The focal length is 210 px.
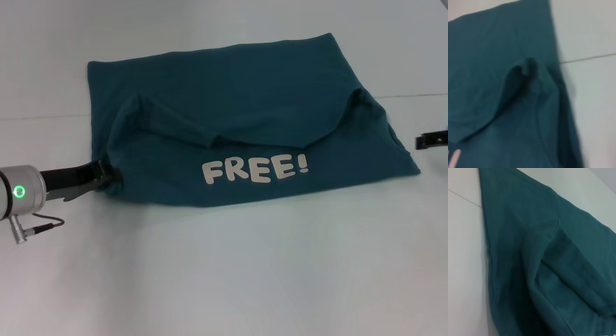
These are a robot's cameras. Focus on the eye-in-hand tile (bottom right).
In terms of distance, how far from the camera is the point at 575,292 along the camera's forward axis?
1.081 feet

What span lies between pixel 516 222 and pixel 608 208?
1.696 ft

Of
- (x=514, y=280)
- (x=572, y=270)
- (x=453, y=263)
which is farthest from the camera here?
(x=572, y=270)

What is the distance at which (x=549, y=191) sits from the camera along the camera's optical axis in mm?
468

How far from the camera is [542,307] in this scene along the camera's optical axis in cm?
25.5

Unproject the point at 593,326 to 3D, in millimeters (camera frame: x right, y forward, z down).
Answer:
(89, 314, 110)

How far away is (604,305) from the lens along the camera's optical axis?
0.347 metres

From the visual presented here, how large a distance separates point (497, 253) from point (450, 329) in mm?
105

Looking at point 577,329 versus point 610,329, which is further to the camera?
point 610,329

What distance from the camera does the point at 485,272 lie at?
0.776ft

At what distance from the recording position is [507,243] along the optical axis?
0.284m

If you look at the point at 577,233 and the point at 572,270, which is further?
the point at 577,233

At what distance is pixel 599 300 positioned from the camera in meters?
0.342

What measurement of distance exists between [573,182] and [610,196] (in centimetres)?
30.0

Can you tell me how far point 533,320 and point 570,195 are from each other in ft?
1.292

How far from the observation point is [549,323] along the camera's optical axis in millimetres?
251

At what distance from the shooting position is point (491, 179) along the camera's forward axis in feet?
1.122

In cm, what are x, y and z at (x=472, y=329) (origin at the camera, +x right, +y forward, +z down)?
(-5.3, 19.3, 7.0)

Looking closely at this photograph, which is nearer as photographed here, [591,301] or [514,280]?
[514,280]

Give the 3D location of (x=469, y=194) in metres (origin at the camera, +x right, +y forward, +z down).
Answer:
(-0.084, 0.290, -0.078)

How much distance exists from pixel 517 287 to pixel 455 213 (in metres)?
0.115

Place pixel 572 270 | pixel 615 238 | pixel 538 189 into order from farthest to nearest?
pixel 615 238 > pixel 538 189 > pixel 572 270

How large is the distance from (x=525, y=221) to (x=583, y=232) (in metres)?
0.189
